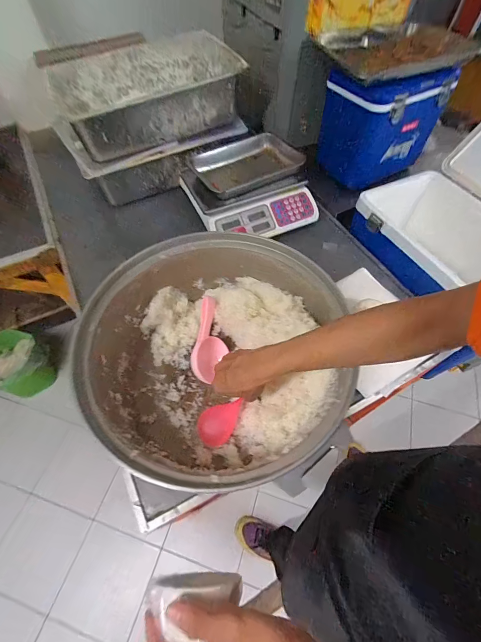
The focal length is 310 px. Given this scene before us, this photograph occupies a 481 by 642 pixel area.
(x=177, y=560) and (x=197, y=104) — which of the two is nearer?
(x=197, y=104)

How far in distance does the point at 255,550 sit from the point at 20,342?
4.306 ft

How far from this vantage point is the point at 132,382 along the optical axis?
0.650 meters

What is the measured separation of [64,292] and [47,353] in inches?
21.26

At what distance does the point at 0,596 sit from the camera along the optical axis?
1.298 m

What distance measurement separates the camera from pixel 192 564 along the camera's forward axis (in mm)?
1200

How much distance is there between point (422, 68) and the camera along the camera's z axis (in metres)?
0.826

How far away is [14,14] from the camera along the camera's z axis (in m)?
1.040

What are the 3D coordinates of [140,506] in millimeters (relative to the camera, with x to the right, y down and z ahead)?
(-183, 341, 562)

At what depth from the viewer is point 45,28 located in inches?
42.33

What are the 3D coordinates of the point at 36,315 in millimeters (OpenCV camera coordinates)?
(-964, -27, 1446)

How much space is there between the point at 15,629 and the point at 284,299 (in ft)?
5.792

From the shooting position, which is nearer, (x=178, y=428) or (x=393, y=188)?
(x=178, y=428)

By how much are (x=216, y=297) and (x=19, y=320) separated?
47.80 inches

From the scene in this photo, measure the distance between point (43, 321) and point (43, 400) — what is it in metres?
0.410

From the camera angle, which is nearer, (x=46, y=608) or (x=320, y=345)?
(x=320, y=345)

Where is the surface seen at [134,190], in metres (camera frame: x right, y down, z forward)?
(-0.343, -0.422, 0.988)

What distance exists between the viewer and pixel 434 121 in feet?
2.998

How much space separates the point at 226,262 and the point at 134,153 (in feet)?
1.636

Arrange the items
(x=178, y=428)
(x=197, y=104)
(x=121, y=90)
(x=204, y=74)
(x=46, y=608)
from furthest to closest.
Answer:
(x=46, y=608)
(x=204, y=74)
(x=121, y=90)
(x=197, y=104)
(x=178, y=428)

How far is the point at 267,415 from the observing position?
589mm

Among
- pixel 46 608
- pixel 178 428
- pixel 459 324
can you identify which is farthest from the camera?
pixel 46 608

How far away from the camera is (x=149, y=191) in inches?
39.55
